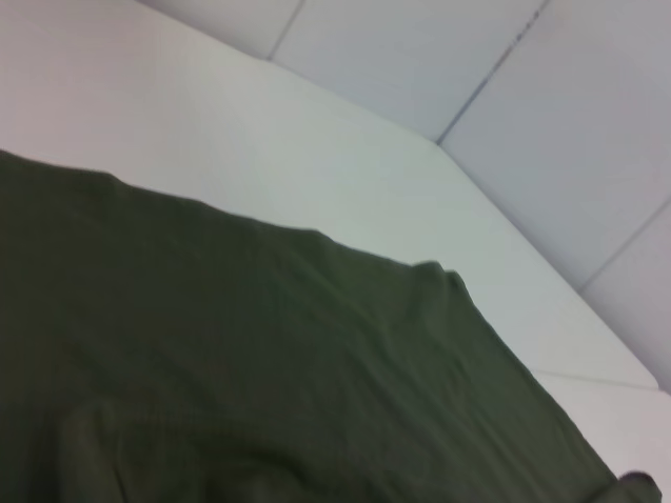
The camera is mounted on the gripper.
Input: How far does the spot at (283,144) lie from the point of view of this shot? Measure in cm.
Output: about 69.8 centimetres
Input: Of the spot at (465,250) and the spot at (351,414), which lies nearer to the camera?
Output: the spot at (351,414)
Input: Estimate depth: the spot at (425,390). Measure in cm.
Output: about 45.6 centimetres
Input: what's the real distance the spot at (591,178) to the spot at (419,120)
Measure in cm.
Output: about 29.7 centimetres
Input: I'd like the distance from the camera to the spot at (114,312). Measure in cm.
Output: about 33.7 centimetres
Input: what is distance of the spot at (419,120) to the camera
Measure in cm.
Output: about 111.4 centimetres
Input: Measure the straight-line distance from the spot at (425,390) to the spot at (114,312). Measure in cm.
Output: about 22.5 centimetres
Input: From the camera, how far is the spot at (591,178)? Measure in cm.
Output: about 98.9 centimetres
